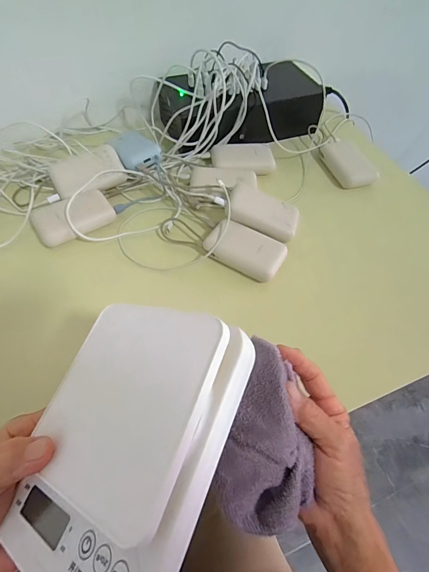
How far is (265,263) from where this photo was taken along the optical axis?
41.5 cm

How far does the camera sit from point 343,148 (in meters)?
0.58

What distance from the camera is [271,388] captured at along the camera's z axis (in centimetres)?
24.8

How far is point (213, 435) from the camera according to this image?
7.09 inches

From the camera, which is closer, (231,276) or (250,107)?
(231,276)

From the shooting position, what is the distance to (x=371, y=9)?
3.411ft

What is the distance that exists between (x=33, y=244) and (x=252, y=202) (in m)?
0.31

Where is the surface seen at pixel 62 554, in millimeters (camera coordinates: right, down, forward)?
(-85, 150, 181)

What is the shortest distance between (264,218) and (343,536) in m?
0.35

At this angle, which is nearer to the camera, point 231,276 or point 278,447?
point 278,447

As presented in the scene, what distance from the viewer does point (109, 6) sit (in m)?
1.16

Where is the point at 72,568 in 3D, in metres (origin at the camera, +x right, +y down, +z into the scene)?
(-0.076, 0.151, 0.174)

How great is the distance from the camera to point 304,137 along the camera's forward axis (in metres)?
0.61

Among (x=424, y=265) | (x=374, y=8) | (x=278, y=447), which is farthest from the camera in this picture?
(x=374, y=8)

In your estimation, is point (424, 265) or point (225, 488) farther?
point (424, 265)

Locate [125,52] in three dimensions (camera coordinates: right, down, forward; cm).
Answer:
(-34.1, -89.2, 123.6)

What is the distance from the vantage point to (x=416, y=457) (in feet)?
3.25

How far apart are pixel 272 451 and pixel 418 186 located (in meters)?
0.52

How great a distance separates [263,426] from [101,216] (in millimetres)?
354

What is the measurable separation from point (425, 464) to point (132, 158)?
116.8 cm

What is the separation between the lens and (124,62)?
1244mm

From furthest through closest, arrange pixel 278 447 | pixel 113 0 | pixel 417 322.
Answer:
pixel 113 0
pixel 417 322
pixel 278 447

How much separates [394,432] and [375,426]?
0.203 feet
